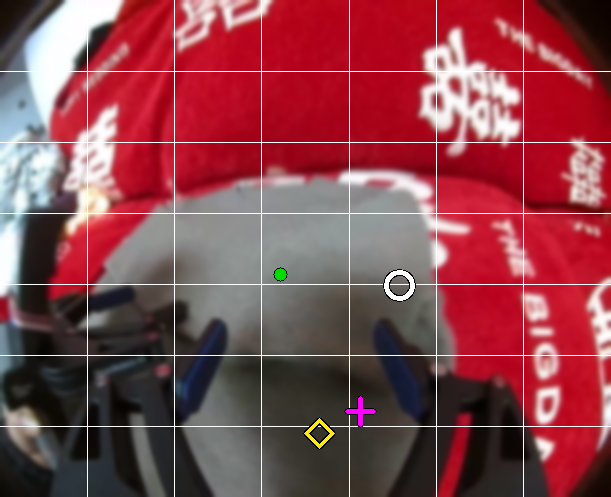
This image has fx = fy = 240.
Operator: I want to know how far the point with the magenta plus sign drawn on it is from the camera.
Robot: 11.8 cm
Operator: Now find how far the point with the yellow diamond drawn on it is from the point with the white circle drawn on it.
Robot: 11.7 cm
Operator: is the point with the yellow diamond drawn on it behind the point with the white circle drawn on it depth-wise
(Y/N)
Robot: N
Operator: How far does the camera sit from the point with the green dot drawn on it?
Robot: 21.0 cm
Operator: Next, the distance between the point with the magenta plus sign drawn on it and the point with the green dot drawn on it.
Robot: 13.3 cm
